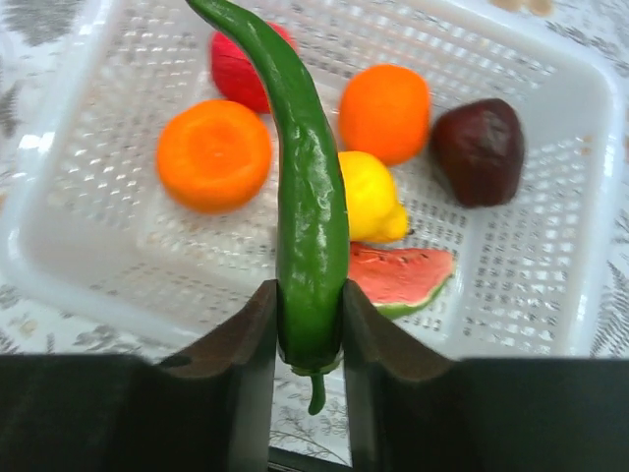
Q: Does a leftward translation of the gripper move it toward the food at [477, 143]?
a) Yes
b) No
A: b
Q: With the green pepper as the destination, does the food travel closer to the camera or farther from the camera?
a) closer
b) farther
A: a
Q: Going by the photo, to move the food to where the green pepper is, would you go right or left?
a) right
b) left
A: b
